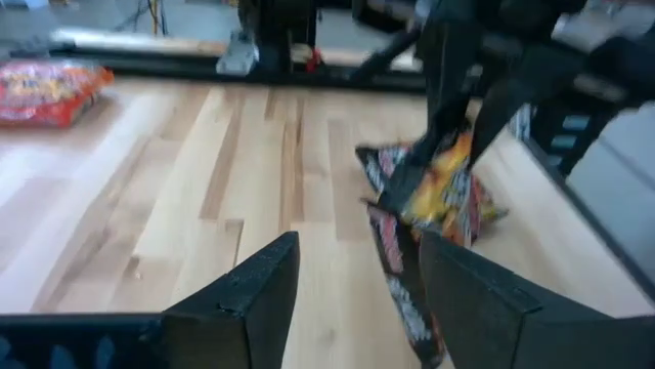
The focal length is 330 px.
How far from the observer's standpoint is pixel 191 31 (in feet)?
8.59

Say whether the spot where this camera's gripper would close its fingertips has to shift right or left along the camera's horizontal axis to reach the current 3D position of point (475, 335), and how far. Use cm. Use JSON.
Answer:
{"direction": "right", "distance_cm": 2.2}

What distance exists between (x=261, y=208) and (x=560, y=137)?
0.56 meters

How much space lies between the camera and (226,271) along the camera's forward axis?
275 millimetres

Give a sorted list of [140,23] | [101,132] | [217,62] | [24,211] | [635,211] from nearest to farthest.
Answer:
1. [24,211]
2. [101,132]
3. [217,62]
4. [635,211]
5. [140,23]

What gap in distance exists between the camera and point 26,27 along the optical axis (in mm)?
2721

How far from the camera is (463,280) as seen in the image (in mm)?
77

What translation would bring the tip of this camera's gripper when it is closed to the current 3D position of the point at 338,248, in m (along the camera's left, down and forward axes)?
(0.003, 0.037, 0.193)

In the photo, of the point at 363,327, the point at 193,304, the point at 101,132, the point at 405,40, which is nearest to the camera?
the point at 193,304

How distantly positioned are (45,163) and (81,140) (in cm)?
4.6

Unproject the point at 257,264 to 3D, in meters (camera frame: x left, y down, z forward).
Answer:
(0.017, 0.018, 0.079)

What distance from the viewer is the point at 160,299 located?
25.0cm

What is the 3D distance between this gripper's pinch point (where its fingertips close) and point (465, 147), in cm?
10.1

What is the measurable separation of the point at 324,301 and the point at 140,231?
177mm

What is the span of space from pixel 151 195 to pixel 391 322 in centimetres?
25.6

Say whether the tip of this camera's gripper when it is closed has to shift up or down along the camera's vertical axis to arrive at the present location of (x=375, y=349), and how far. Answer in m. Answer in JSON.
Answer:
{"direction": "down", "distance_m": 0.098}

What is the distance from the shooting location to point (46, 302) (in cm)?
24.0

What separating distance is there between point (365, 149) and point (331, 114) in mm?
126

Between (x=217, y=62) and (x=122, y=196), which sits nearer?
(x=122, y=196)

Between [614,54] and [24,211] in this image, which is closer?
[614,54]

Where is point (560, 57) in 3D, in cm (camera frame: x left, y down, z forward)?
(-12.6, -7.1, 18.0)

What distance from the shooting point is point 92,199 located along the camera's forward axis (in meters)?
0.32

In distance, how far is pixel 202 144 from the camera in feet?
1.31

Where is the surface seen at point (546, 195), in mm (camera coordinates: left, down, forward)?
(-255, 9, 388)

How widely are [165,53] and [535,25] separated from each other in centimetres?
54.3

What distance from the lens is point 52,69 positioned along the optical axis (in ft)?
1.39

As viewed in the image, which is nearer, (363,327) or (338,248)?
(363,327)
